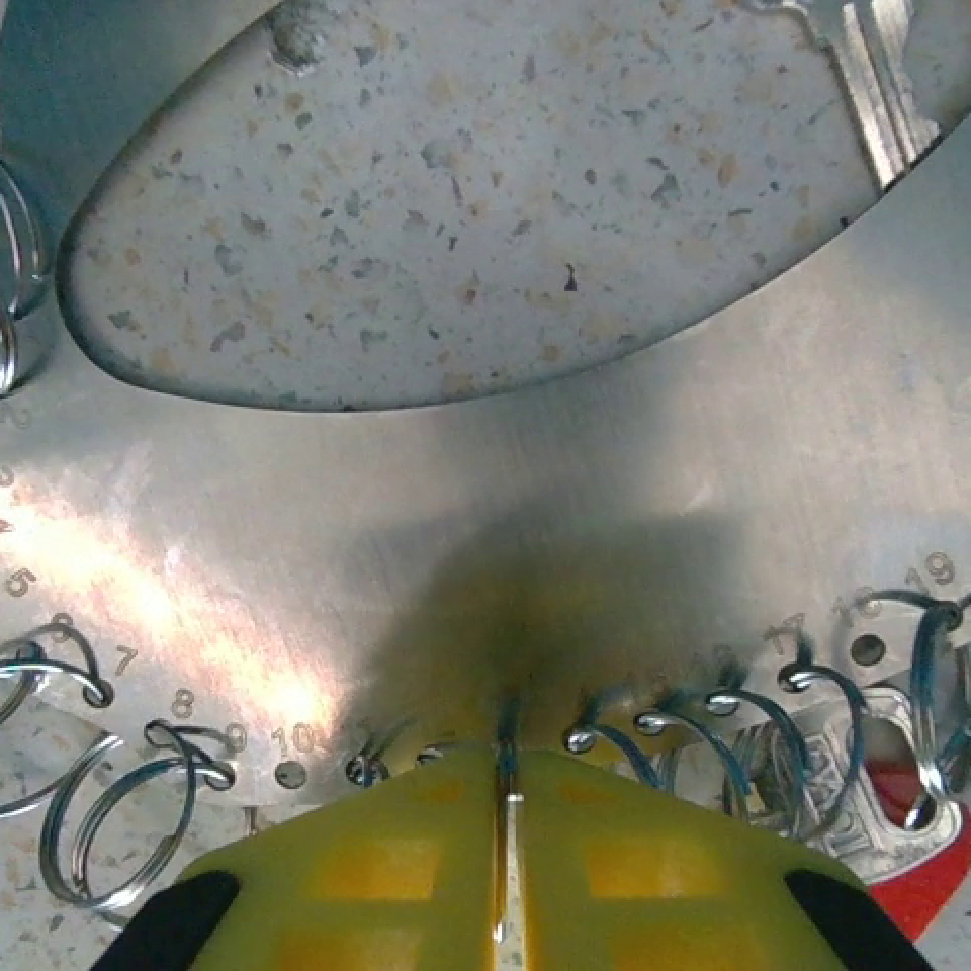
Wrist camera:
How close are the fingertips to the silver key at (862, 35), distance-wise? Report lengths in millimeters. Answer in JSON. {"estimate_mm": 96}
